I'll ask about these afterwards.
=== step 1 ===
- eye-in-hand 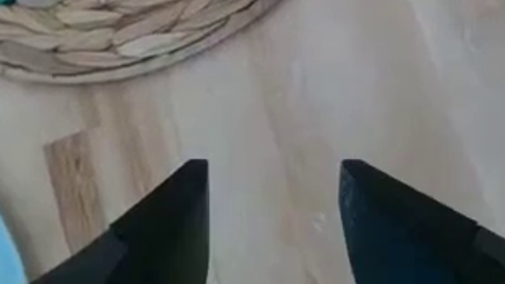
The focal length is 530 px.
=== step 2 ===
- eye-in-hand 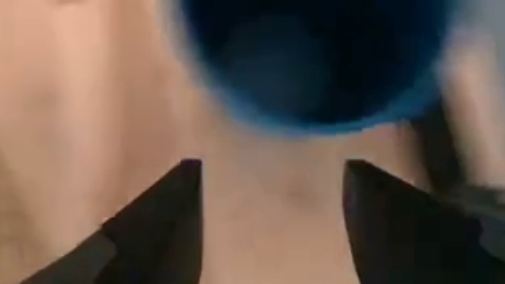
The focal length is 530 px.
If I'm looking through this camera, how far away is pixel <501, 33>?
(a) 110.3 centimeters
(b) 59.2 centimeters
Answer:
a
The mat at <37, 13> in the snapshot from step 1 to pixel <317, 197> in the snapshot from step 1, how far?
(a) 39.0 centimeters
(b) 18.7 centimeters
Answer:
b
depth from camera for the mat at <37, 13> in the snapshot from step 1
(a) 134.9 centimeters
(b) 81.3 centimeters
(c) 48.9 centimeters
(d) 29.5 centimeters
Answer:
d
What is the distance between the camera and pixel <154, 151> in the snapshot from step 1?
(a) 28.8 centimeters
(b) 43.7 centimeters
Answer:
a
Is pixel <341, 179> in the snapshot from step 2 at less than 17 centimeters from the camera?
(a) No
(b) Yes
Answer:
a
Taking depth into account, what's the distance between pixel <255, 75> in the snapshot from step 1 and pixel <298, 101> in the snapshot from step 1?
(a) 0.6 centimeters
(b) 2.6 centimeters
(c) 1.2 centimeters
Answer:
b
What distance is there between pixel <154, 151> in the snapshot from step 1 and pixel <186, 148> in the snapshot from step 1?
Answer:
1.8 centimeters
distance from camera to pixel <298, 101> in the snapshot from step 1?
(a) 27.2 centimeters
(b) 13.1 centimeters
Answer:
a
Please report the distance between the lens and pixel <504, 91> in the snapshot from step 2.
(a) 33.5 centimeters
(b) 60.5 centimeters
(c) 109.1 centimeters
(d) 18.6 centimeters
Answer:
c
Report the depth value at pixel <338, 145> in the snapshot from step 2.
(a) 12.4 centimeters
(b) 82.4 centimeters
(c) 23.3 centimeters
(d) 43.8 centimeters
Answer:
c
